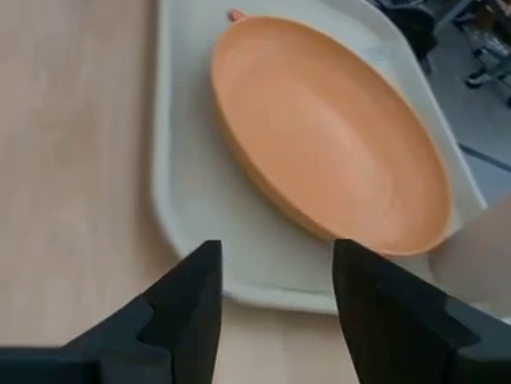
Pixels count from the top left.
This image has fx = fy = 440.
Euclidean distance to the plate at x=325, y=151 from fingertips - 27 centimetres.
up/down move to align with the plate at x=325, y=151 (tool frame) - 5 centimetres down.
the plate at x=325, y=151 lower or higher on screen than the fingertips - Higher.
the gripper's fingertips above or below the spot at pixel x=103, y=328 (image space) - Above.
